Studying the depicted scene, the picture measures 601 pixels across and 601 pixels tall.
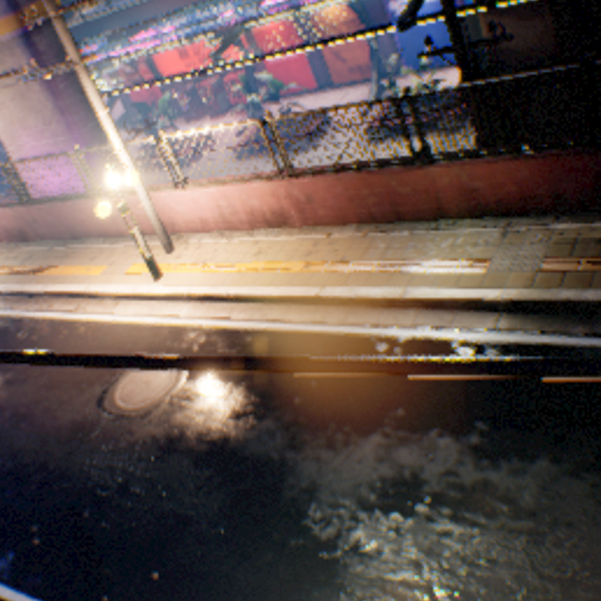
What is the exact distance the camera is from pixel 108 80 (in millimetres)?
44710

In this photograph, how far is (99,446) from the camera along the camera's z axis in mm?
10799

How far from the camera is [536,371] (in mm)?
1531

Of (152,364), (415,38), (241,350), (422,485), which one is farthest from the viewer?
(415,38)

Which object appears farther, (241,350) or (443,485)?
(241,350)

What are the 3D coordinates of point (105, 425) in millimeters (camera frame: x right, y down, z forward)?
(-2979, 1840, 11156)

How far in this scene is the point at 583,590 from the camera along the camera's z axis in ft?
23.2

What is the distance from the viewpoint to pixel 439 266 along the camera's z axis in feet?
37.1

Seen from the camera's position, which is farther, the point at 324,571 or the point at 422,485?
the point at 422,485

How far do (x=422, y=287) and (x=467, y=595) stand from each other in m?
4.69

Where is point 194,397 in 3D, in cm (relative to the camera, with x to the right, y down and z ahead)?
(-161, 138, 1102)

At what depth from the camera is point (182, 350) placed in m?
12.1

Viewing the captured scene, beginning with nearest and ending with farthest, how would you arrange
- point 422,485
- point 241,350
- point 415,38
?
point 422,485 < point 241,350 < point 415,38

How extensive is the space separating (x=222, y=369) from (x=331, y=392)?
327 inches

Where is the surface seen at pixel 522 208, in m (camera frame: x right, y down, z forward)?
(3.21, -1.43, 11.55)

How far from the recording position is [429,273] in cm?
1127

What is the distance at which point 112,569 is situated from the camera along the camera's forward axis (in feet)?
29.0

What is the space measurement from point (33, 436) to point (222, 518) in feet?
13.7

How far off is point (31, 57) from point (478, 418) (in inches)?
514

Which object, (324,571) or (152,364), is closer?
(152,364)

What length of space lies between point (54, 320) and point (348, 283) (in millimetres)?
6346

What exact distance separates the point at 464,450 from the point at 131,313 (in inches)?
283

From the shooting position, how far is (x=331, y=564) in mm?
8008
